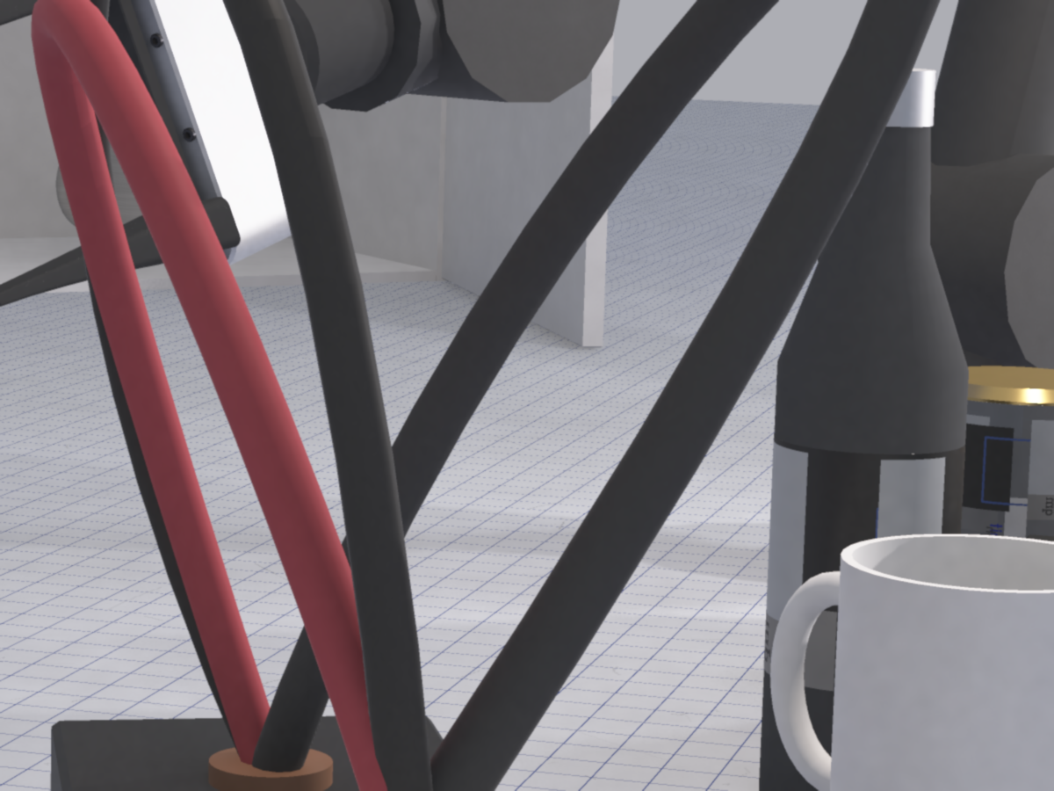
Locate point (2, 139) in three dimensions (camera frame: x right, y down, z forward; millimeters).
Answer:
(-440, -215, 2595)

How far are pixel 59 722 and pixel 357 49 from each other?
1.305ft

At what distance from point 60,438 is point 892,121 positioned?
0.787 metres

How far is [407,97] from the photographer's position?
248.9 centimetres

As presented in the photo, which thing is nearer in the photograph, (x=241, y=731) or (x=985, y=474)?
(x=241, y=731)

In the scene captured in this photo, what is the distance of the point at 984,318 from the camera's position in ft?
4.261

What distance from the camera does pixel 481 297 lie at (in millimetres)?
651

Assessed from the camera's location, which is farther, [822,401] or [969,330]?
[969,330]

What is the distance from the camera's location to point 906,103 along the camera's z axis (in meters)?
0.946

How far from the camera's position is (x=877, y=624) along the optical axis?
848 mm

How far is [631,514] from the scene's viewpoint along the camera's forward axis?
1.748 ft

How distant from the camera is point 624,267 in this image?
2.612m

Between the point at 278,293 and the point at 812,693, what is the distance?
1412 millimetres

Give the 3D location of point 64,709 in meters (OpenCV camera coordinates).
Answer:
(-0.159, 0.108, 1.066)

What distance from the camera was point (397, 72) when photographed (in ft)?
3.776

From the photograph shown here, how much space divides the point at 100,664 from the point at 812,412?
0.318m

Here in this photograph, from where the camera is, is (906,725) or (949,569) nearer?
(906,725)
